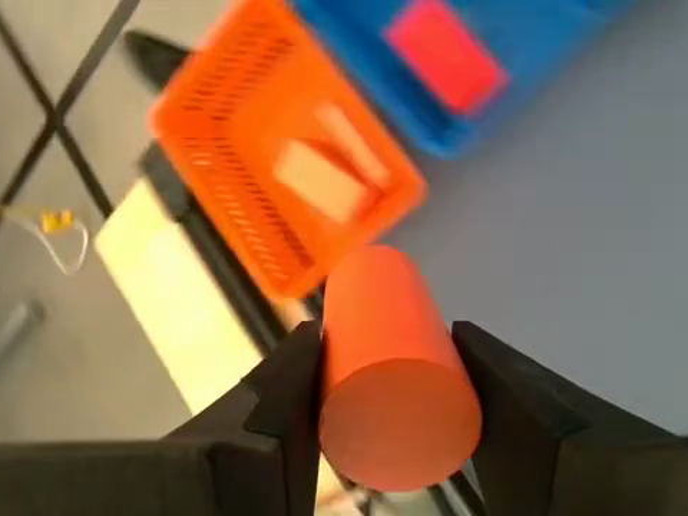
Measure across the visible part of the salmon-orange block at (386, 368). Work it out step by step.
Real size ≈ 2.5 cm
Edge pixels: (326, 368), (465, 368)
Size in the image = 465 - 326 = 139 px
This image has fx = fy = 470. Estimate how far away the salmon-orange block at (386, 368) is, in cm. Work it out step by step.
Distance = focal length · real size / size in the image = 470 · 2.5 / 139 = 8.5 cm
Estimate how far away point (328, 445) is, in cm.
8.4
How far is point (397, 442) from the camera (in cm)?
8.5
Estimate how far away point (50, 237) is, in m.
1.930
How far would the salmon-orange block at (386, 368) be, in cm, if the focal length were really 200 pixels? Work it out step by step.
Distance = focal length · real size / size in the image = 200 · 2.5 / 139 = 3.6 cm
